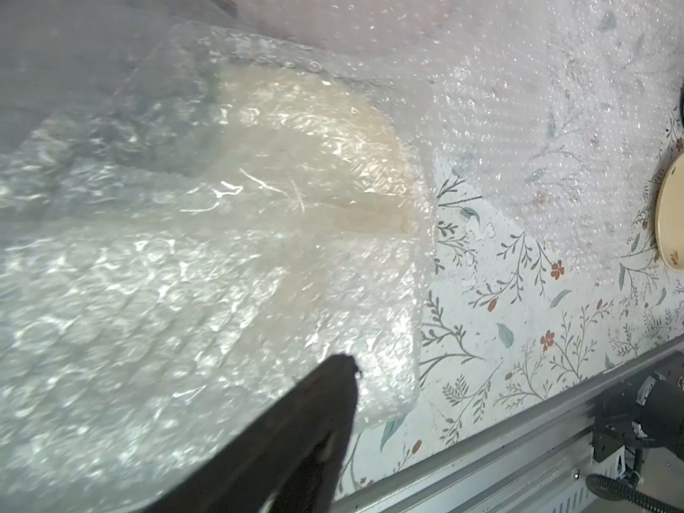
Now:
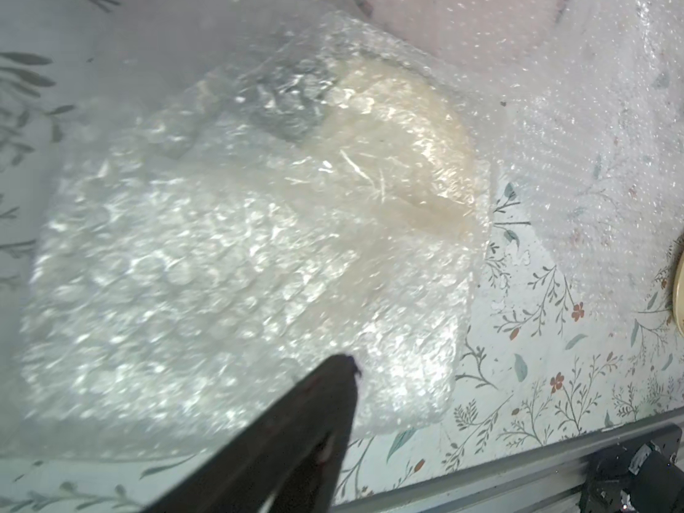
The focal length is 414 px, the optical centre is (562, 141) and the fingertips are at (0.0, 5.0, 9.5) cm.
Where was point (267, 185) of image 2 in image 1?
[160, 222]
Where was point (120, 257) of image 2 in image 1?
[2, 332]
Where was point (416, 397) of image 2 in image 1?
[380, 393]
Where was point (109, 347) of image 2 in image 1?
[16, 422]
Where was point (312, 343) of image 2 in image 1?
[255, 366]
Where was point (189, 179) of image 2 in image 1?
[57, 236]
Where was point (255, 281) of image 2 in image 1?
[174, 320]
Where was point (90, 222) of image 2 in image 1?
out of view
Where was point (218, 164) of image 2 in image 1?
[93, 213]
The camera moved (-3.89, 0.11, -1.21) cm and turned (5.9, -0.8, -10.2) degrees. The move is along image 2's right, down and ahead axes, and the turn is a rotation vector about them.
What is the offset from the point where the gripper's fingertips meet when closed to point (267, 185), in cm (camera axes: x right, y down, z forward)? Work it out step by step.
In image 1: (160, 222)
Lens distortion: small
With the camera's turn undone = (160, 222) rotated by (-5.9, 0.8, 10.2) degrees = (153, 193)
Disparity in x = 153 - 267 = -114 px
Pixels from centre = 153 - 562 = -409 px
Depth = (focal length · move right - pixels from centre · move ahead) / disparity = (414 · (-3.89) - (-409) · (-1.21)) / (-114) = (-1610.46 - 494.89) / (-114) = -2105.35 / (-114) = 18.5 cm
Right of the camera ≈ -13.2 cm
Down from the camera ≈ 1.8 cm
Offset = (right, down, depth) - fingertips = (-13.2, 1.8, 18.5) - (0.0, 5.0, 9.5) = (-13.2, -3.2, 9.0) cm
Between the fingers? no
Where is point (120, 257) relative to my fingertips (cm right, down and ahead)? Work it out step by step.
In image 1: (2, 332)
Lens distortion: small
With the camera's turn undone = (2, 332) rotated by (-5.9, 0.8, 10.2) degrees = (-33, 275)
Disparity in x = -33 - 120 = -153 px
Pixels from centre = -33 - 562 = -595 px
Depth = (focal length · move right - pixels from centre · move ahead) / disparity = (414 · (-3.89) - (-595) · (-1.21)) / (-153) = (-1610.46 - 719.95) / (-153) = -2330.41 / (-153) = 15.2 cm
Right of the camera ≈ -16.3 cm
Down from the camera ≈ 4.0 cm
Offset = (right, down, depth) - fingertips = (-16.3, 4.0, 15.2) - (0.0, 5.0, 9.5) = (-16.3, -1.0, 5.7) cm
Between the fingers? no
